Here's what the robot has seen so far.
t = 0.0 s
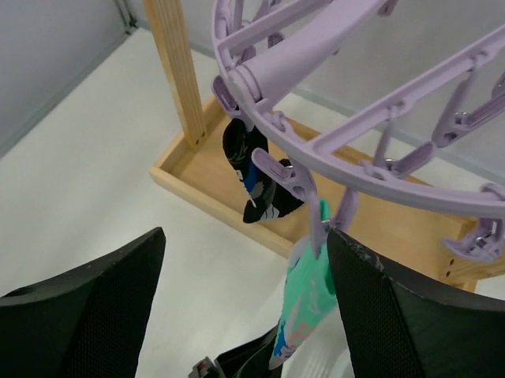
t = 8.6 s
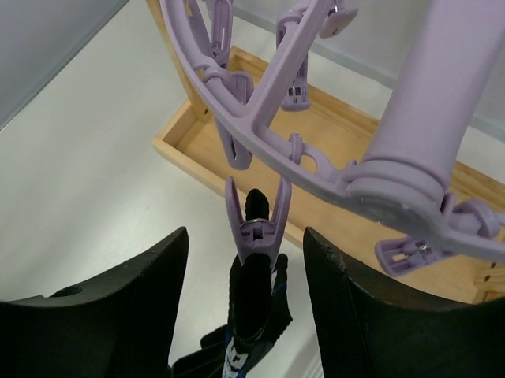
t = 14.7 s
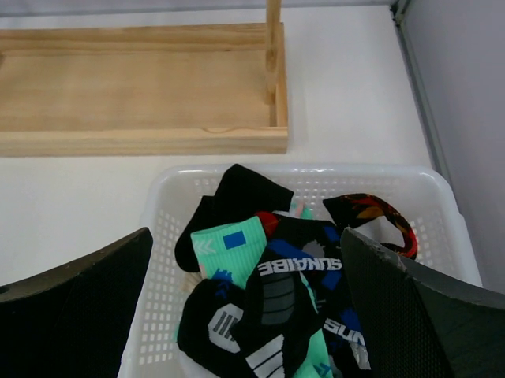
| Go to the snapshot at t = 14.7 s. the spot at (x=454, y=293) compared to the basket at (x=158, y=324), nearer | The spot at (x=454, y=293) |
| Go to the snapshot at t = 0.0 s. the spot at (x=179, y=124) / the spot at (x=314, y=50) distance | 520 millimetres |
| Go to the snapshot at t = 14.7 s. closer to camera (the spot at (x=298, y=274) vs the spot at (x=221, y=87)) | The spot at (x=298, y=274) |
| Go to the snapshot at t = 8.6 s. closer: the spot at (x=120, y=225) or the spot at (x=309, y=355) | The spot at (x=309, y=355) |
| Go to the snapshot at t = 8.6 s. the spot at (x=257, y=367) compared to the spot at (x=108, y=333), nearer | The spot at (x=108, y=333) |
